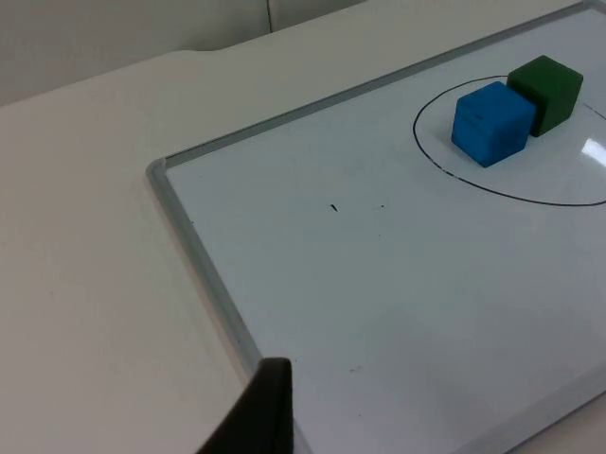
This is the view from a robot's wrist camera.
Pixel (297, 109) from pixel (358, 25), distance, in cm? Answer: 18.7
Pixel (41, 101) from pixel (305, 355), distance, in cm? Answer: 46.0
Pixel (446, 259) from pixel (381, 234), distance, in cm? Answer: 6.0
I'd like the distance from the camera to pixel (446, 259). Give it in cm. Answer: 48.0
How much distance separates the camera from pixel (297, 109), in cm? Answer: 62.7
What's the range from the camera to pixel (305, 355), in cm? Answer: 43.1
